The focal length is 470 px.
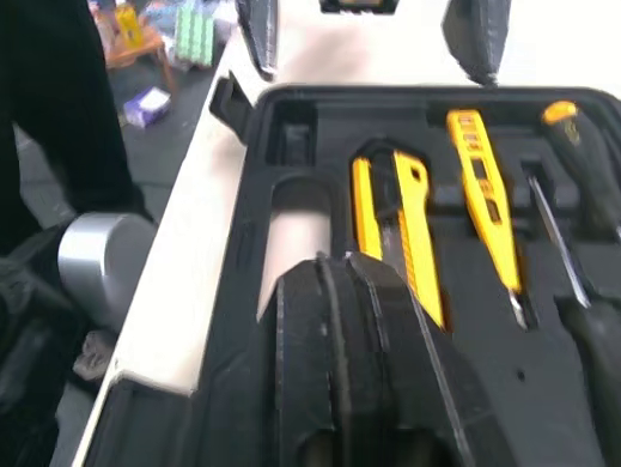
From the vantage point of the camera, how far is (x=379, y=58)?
31.6cm

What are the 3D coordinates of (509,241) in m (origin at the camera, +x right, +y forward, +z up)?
(0.082, 0.193, -0.003)

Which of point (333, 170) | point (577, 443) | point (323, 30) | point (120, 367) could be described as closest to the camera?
point (577, 443)

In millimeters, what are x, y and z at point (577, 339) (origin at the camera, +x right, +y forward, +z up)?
(91, 161, -36)

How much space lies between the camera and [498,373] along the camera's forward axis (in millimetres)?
154

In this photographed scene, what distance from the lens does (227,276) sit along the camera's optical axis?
0.182 meters

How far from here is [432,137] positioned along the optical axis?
240 mm

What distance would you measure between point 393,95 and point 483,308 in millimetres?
134

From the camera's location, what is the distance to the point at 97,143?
0.855 m

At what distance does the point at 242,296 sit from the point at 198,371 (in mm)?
31

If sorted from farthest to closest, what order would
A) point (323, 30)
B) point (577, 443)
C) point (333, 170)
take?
point (323, 30) → point (333, 170) → point (577, 443)

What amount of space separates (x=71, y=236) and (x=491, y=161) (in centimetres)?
31.7

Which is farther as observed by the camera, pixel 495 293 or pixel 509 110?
pixel 509 110

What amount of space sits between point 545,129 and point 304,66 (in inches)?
6.14

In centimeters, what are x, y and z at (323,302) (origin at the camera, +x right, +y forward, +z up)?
(0.2, 7.2, -1.1)

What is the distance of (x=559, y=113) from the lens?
240 millimetres

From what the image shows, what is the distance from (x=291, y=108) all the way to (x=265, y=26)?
76mm

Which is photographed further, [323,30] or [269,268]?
[323,30]

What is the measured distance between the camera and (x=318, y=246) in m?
0.208

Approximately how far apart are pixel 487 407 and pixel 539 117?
229 millimetres

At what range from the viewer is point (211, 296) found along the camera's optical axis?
193mm

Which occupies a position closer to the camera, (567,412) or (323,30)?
(567,412)

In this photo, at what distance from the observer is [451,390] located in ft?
0.202
